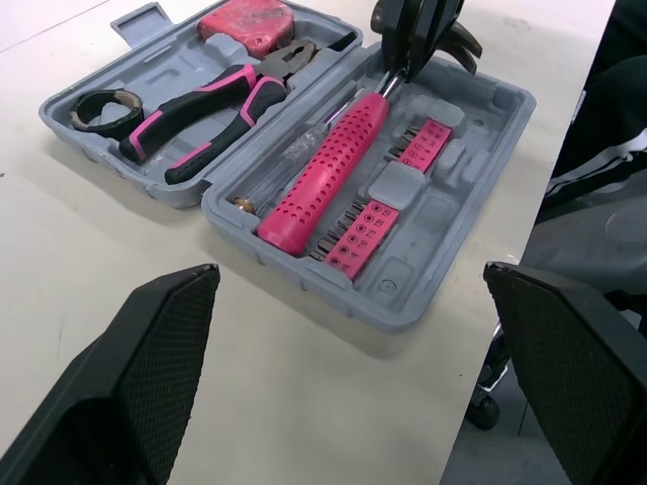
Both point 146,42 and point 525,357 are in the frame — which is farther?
point 146,42

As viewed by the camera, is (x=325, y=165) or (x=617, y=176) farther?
(x=617, y=176)

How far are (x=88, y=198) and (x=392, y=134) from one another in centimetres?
18.3

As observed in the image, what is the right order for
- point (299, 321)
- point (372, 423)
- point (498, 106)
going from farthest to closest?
point (498, 106) > point (299, 321) > point (372, 423)

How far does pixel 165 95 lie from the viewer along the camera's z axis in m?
0.268

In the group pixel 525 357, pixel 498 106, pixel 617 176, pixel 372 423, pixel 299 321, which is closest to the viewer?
pixel 525 357

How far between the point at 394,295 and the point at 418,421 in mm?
54

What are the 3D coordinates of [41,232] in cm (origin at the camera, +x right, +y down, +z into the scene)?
(-15.1, -0.5, 21.4)

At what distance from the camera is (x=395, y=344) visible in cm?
17.8

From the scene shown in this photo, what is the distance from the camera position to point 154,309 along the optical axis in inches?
2.73

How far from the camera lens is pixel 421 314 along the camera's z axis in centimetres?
16.8

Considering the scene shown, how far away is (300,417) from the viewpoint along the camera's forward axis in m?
0.161

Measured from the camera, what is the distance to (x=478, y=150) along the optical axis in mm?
236

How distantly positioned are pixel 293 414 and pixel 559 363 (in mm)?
116

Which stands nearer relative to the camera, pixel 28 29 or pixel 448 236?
pixel 448 236

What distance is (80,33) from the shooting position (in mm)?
330

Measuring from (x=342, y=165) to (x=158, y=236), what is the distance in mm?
105

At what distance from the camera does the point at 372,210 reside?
206mm

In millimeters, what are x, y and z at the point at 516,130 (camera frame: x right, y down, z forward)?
(117, -68, 240)

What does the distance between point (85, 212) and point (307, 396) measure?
0.524 ft

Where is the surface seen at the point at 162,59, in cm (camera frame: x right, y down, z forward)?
(-11.6, -13.3, 28.7)

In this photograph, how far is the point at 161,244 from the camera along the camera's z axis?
0.687ft

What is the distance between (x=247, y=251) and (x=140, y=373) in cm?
13.9
